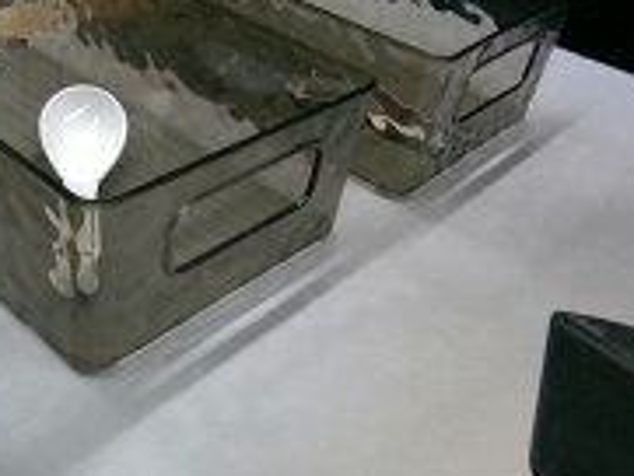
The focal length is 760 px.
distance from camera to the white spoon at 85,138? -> It's about 36cm away.
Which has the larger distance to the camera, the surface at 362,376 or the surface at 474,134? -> That's the surface at 474,134.
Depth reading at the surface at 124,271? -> 24cm from the camera.
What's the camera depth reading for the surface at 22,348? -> Its depth is about 27cm.
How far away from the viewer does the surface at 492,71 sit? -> Around 41cm.
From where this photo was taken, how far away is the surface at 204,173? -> Looks like 25cm.
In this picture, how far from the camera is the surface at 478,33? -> Estimated at 50cm.
